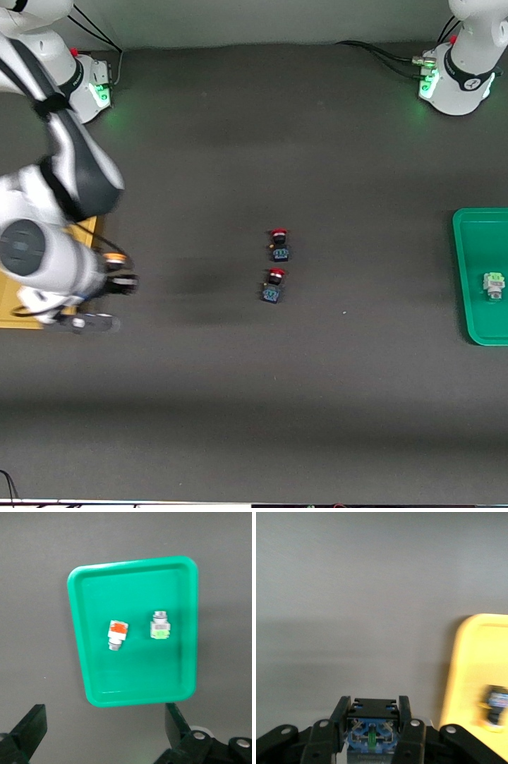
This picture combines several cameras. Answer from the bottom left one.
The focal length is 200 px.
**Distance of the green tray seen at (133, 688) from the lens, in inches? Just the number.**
20.3

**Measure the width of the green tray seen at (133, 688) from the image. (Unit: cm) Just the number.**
26.6

